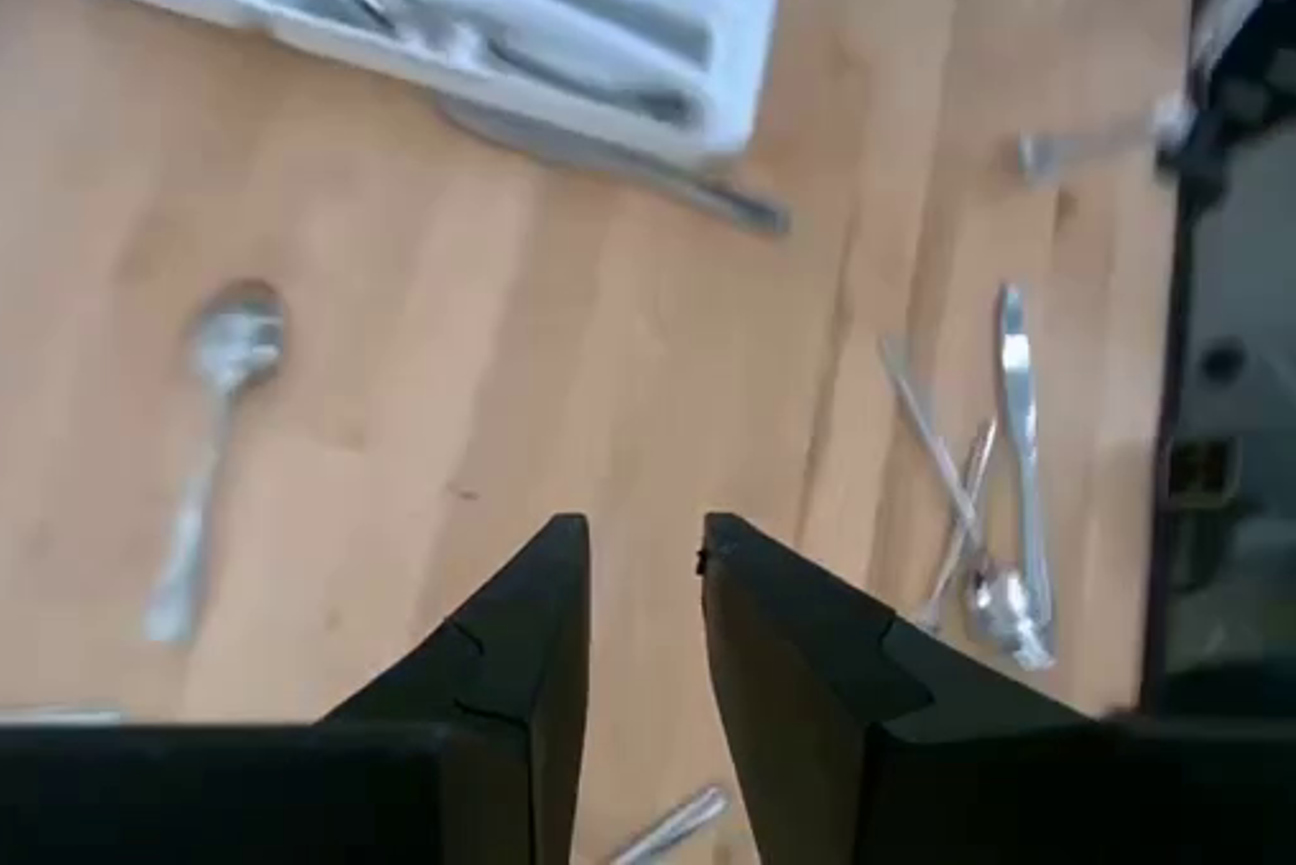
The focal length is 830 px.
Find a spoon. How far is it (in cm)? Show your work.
Location: (238, 330)
Opposite edges: (178, 642), (250, 282)
Size in the image = sqrt((250 - 178)**2 + (642 - 282)**2) = 367 px
True size ~ 17.7 cm
Depth = focal length * true size / size in the image = 830 * 17.7 / 367 = 40.0 cm
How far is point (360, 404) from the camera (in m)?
0.418
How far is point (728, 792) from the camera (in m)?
0.423
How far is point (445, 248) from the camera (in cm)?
44.2
